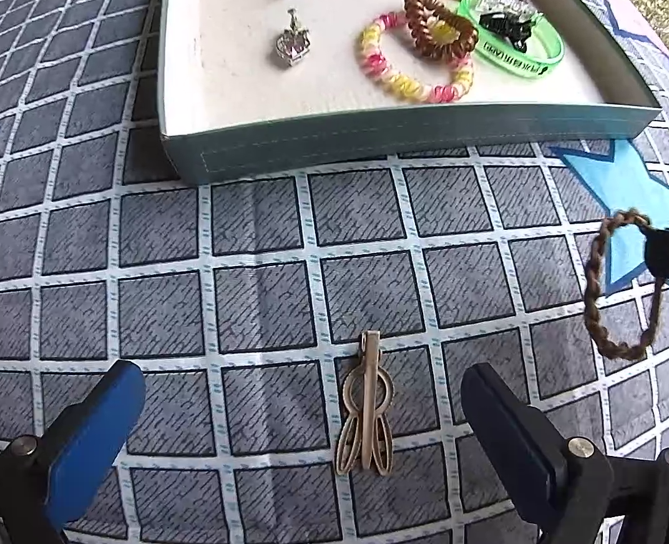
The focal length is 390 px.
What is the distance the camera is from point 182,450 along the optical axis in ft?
0.42

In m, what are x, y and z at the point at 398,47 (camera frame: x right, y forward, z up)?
(0.038, 0.188, 0.125)

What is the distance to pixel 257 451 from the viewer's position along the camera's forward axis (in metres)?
0.13

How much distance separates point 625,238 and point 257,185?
20.0 centimetres

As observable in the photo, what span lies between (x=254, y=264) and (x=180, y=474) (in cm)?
8.9

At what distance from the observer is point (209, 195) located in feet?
0.52

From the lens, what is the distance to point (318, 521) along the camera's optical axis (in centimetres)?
12.4

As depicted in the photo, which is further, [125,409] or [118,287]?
[118,287]

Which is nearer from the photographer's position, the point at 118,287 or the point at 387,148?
the point at 118,287

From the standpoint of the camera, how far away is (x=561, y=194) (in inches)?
6.89

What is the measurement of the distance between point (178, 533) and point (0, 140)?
236 mm

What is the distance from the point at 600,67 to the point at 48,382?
0.38 meters

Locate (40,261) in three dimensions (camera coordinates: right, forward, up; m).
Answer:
(-0.136, 0.142, 0.003)

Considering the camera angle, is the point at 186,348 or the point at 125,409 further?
the point at 186,348

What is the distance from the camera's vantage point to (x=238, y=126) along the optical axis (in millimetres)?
127

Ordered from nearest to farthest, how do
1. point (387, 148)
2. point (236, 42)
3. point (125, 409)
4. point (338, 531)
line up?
1. point (125, 409)
2. point (338, 531)
3. point (387, 148)
4. point (236, 42)

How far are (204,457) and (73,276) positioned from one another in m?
0.10

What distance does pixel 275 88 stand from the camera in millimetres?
174

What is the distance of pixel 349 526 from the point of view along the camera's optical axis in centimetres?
12.4

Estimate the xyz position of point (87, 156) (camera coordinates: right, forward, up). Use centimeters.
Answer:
(-12.4, 15.9, 5.8)

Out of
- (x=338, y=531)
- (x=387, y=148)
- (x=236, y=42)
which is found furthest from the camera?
(x=236, y=42)

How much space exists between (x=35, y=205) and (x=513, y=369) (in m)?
0.24

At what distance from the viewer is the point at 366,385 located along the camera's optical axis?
140mm
